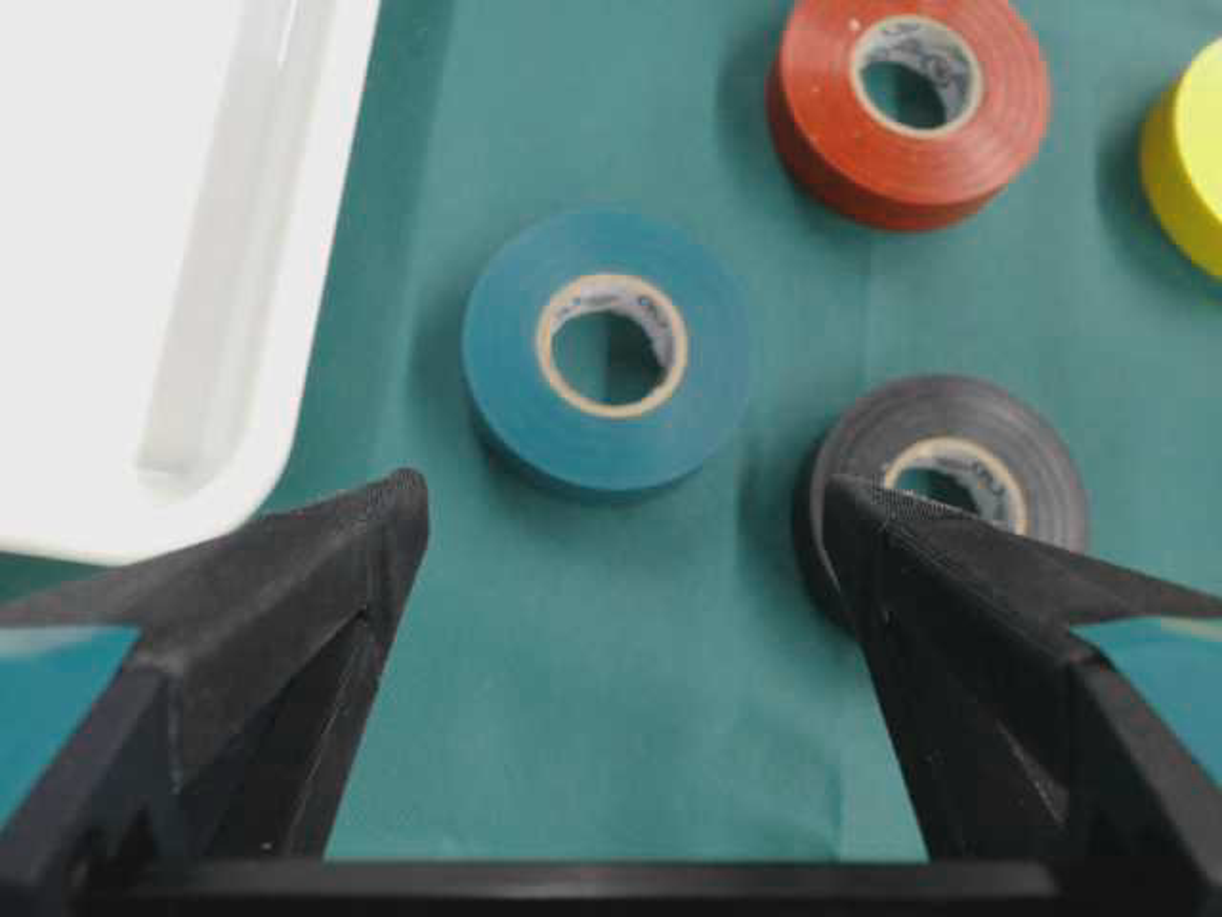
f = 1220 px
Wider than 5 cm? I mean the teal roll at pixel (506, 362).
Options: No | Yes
Yes

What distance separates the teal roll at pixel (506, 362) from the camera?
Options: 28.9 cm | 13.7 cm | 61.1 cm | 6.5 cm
28.9 cm

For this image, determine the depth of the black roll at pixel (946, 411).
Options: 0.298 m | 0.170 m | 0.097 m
0.298 m

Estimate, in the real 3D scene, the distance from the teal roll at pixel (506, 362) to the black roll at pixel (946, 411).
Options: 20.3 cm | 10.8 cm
10.8 cm

